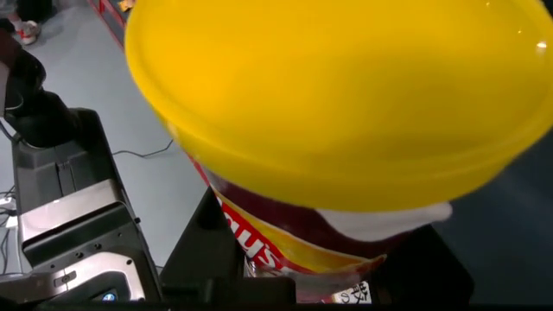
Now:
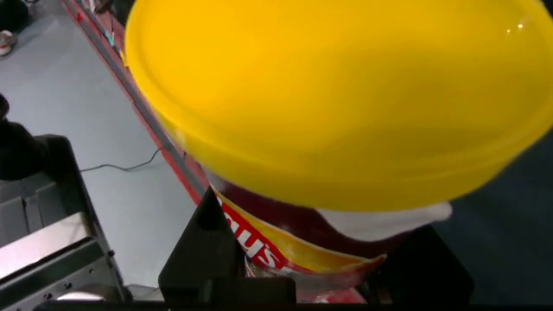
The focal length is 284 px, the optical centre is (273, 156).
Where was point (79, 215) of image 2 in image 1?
[108, 182]
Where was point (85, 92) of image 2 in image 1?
[104, 81]
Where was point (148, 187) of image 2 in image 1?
[163, 173]
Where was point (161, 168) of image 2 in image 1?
[176, 155]
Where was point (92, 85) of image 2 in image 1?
[112, 74]
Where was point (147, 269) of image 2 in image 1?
[161, 253]
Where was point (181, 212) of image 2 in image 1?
[195, 199]
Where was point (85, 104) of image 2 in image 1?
[105, 93]
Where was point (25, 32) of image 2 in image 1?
[49, 22]
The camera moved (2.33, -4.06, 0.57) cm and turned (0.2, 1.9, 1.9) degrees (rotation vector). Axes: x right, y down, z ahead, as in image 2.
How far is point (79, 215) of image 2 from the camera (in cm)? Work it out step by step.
Same point in image 1: (108, 182)
Lens distortion: small
Without the rotation = (108, 182) rotated by (-0.2, -1.9, -1.9) degrees = (96, 189)
Disparity in y = 189 - 215 = -26 px
Pixels from centre = 189 - 156 = 33 px
Depth = (focal length * move down - pixels from centre * move ahead) / disparity = (284 * (-4.06) - 33 * 0.57) / (-26) = (-1153.04 - 18.81) / (-26) = -1171.85 / (-26) = 45.1 cm
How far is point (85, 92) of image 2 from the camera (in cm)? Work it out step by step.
Same point in image 1: (104, 81)
Lens distortion: small
Without the rotation = (104, 81) rotated by (-0.2, -1.9, -1.9) degrees = (89, 86)
Disparity in y = 86 - 92 = -6 px, too small to triangulate
Estimated depth: about 173.2 cm
